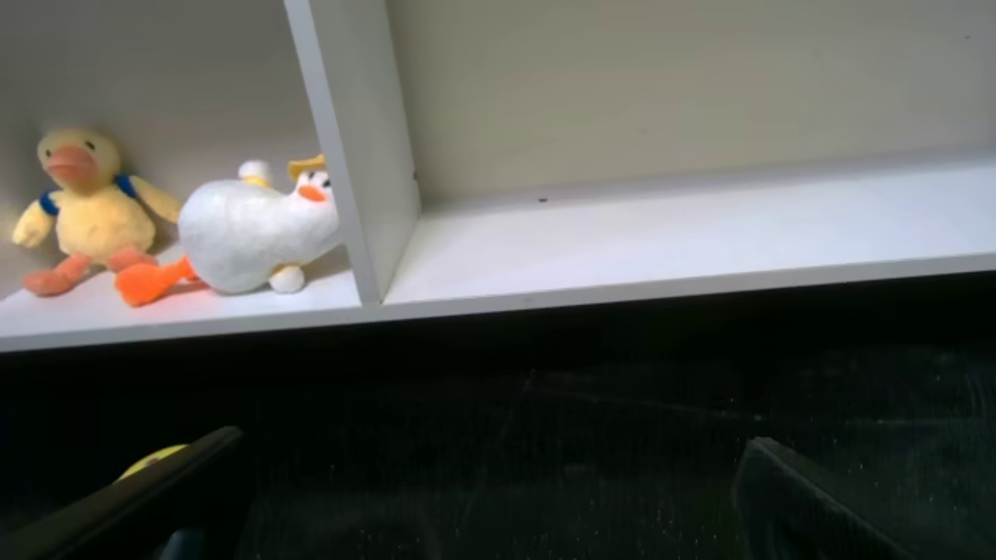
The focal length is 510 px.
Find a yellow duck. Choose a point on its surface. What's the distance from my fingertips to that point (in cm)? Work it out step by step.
Where the fingertips would meet: pixel (496, 441), depth ≈ 9.9 cm
Yellow duck: pixel (105, 231), depth ≈ 39.9 cm
Forward = object depth − fingertip depth = 39.9 − 9.9 = 30.0 cm
Right of the fingertips ≈ -30.8 cm
Down from the fingertips ≈ -7.3 cm
Straight-line distance = √(forward² + right² + down²) = √(30.0² + (-30.8)² + (-7.3)²) = 43.6 cm
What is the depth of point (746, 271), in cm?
29.8
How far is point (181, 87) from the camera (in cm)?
41.2
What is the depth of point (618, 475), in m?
0.290
